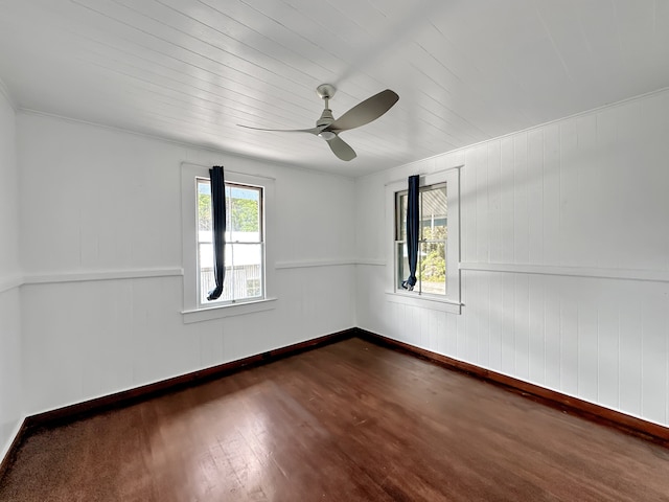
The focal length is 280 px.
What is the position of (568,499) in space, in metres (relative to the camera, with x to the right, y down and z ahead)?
(1.33, 1.41, 1.59)

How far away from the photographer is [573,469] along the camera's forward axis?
1.81 meters

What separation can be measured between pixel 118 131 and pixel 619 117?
172 inches

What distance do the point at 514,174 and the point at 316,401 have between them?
9.85 feet

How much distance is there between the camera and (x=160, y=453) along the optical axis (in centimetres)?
197

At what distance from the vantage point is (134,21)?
136 cm

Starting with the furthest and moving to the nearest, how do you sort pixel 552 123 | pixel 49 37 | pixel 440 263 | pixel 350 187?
pixel 350 187
pixel 440 263
pixel 552 123
pixel 49 37

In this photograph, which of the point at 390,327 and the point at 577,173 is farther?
the point at 390,327

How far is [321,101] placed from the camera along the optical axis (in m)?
2.16

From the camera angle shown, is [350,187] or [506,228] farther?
[350,187]

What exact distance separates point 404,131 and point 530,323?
227 centimetres

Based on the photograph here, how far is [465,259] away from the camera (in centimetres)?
328

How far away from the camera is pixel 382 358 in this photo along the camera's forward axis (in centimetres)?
367

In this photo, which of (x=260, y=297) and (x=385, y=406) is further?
(x=260, y=297)

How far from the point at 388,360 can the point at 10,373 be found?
3454 millimetres

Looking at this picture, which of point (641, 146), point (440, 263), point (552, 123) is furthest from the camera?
point (440, 263)

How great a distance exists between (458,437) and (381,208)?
3.01 m

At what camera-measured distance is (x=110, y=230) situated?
8.57ft

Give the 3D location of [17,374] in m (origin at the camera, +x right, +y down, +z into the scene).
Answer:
(-2.42, 0.95, 2.13)

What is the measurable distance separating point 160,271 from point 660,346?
435 centimetres

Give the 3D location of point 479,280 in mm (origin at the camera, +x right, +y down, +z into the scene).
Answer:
(1636, 337, 3162)

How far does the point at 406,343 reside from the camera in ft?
12.9

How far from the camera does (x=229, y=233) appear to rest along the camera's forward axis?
3.39 m
